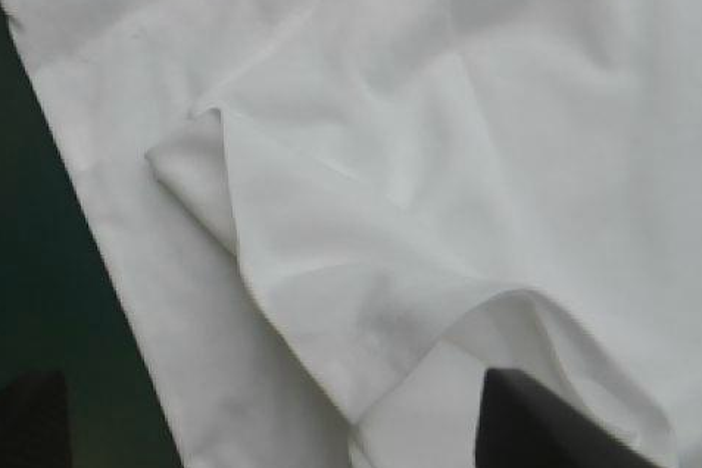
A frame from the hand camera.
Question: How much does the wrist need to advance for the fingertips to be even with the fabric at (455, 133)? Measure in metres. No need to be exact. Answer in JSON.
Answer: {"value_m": 0.17}

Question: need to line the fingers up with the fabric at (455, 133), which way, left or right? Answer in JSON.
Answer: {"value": "right"}

